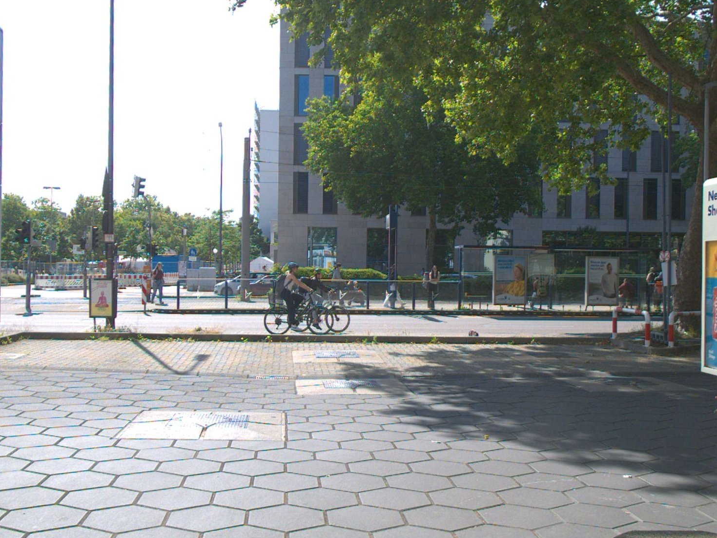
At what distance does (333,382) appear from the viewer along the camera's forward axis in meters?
11.1

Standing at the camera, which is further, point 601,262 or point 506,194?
point 506,194

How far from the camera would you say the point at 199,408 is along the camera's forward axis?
886cm

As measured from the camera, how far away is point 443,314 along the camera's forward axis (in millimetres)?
29850

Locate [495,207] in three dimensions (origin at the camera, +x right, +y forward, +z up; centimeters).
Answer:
(979, 5669, 419)

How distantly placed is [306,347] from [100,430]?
26.1 ft

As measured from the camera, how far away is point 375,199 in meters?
57.1

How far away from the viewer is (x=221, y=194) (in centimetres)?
5445

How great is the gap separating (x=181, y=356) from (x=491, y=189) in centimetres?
4037

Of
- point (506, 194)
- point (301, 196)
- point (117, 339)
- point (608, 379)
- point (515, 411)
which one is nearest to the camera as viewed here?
point (515, 411)

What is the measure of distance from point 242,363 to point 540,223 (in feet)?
190

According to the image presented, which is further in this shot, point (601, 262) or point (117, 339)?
point (601, 262)

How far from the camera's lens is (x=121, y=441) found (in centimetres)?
701

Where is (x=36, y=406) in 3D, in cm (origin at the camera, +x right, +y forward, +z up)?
(-353, 857, -144)

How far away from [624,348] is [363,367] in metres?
5.82

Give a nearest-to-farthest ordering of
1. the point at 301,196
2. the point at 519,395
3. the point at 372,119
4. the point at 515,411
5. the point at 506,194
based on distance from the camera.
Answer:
1. the point at 515,411
2. the point at 519,395
3. the point at 372,119
4. the point at 506,194
5. the point at 301,196

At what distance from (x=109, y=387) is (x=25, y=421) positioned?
2.49 m

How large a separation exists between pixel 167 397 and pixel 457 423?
3.54m

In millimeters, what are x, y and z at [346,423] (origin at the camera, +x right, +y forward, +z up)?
(-121, 8221, -1531)

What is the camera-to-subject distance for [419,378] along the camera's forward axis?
11972mm

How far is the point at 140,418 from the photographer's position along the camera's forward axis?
817 centimetres

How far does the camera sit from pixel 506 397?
1004 cm
